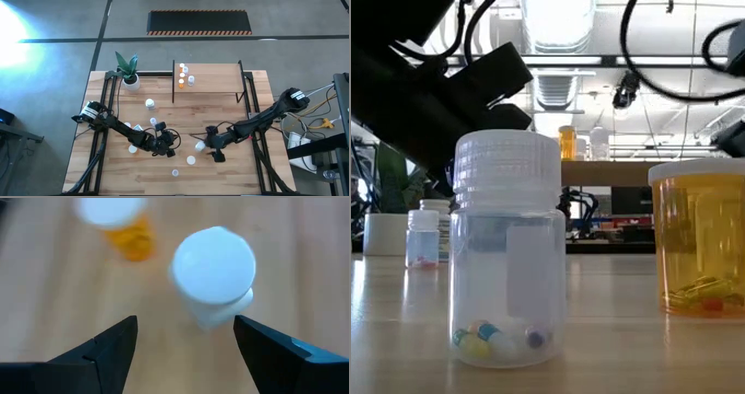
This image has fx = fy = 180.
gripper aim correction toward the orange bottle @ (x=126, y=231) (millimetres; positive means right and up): -47, +55
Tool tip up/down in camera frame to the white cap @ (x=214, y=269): up
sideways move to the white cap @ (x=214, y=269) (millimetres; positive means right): +9
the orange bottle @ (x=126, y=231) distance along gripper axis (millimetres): 46
